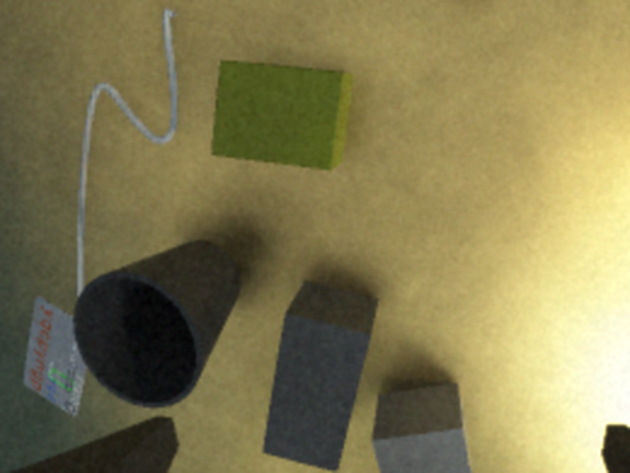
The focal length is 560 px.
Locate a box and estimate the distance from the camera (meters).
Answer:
(282, 115), 0.276 meters

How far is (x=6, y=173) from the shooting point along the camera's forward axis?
362mm

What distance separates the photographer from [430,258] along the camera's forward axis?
0.32 meters

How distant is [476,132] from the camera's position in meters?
0.30

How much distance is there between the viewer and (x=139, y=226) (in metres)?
0.35

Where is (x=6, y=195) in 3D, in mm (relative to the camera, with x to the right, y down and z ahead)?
(-225, -29, 367)

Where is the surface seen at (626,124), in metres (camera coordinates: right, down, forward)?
(0.173, -0.064, 0.278)

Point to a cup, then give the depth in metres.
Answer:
(149, 328), 0.320 metres

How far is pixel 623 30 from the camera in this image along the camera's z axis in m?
0.26

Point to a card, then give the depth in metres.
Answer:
(54, 357), 0.393 metres

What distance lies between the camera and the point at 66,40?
329mm

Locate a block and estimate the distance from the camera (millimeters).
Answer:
(318, 374), 295 millimeters

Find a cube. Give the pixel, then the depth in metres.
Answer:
[422,445], 0.295 metres

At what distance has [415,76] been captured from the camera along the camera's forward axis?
0.969 ft

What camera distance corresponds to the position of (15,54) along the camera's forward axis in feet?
1.11
